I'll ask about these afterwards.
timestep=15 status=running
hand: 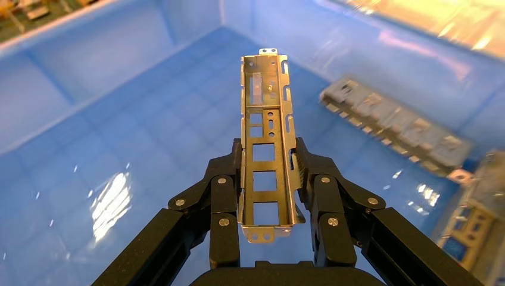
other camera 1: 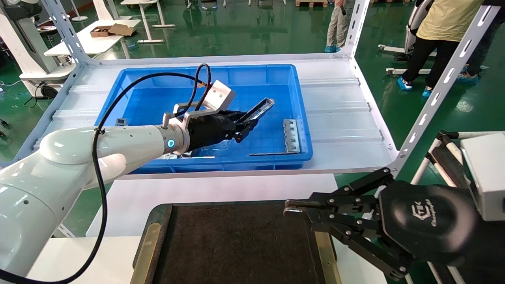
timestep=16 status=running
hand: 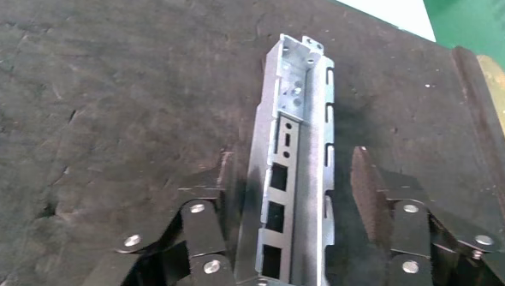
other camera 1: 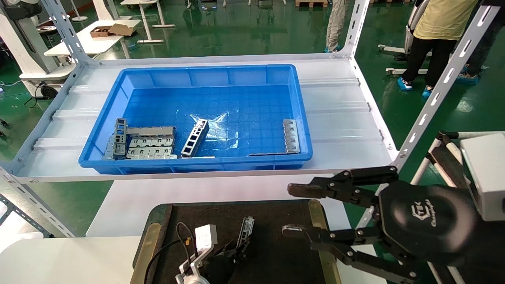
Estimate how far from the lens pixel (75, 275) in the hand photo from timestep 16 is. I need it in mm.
129 millimetres.
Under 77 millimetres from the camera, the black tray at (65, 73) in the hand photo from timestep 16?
No.
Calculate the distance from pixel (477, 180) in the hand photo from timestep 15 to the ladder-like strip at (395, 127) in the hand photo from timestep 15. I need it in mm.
62 millimetres.
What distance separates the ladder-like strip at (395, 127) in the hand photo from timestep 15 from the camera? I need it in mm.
201 millimetres.
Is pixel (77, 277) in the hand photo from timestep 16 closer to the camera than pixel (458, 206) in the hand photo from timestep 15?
Yes.
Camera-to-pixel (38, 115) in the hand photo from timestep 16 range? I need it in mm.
145 millimetres.
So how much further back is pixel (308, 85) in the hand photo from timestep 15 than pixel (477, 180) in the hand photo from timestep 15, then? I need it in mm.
75 millimetres.
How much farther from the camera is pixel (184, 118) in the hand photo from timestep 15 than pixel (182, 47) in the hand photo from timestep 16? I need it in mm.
50 millimetres.
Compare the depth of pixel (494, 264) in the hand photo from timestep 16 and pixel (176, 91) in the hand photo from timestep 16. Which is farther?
Pixel (176, 91) in the hand photo from timestep 16.
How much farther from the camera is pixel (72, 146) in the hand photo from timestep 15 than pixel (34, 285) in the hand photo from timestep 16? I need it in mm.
102 millimetres.
